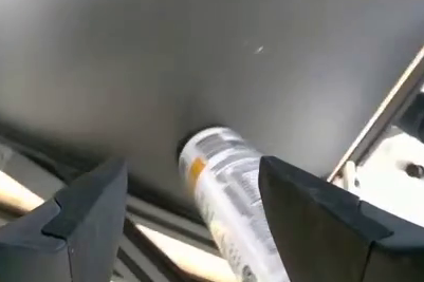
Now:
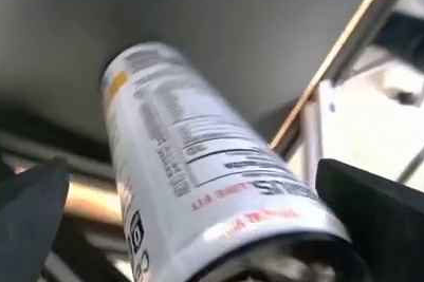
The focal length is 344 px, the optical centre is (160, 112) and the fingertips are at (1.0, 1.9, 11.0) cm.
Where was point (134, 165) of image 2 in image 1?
[234, 234]
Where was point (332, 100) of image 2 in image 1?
[356, 175]
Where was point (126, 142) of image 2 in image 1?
[221, 217]
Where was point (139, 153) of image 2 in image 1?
[234, 225]
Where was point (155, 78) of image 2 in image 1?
[229, 164]
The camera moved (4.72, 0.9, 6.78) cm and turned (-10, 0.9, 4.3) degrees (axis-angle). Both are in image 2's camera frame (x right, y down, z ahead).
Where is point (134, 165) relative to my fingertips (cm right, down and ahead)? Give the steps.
Same point in image 1: (234, 234)
Lens distortion: small
Without the rotation = (234, 234) rotated by (10, -0.9, -4.3) degrees = (232, 164)
Parallax in x = 232 - 134 = 98 px
Pixels from centre = 232 - 160 = 72 px
Depth = (focal length * move right - pixels from centre * move ahead) / parallax = (344 * 4.72 - 72 * 6.78) / 98 = (1623.68 - 488.16) / 98 = 1135.52 / 98 = 11.6 cm
Right of the camera = (x - centre x) * depth / focal length = (134 - 160) * 11.6 / 344 = -0.9 cm
Down from the camera = (y - centre y) * depth / focal length = (165 - 112) * 11.6 / 344 = 1.8 cm
Offset = (right, down, depth) - fingertips = (-0.9, 1.8, 11.6) - (1.0, 1.9, 11.0) = (-1.9, -0.1, 0.6) cm
Between the fingers? maybe
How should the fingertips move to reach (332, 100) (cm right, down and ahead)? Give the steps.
Same point in image 1: (356, 175)
Lens distortion: too large to triangulate
Depth: about 25.6 cm
Right of the camera = (x - centre x) * depth / focal length = (332 - 160) * 25.6 / 344 = 12.8 cm
Down from the camera = (y - centre y) * depth / focal length = (100 - 112) * 25.6 / 344 = -0.9 cm
Offset = (right, down, depth) - fingertips = (12.8, -0.9, 25.6) - (1.0, 1.9, 11.0) = (11.8, -2.8, 14.6) cm
Between the fingers? no
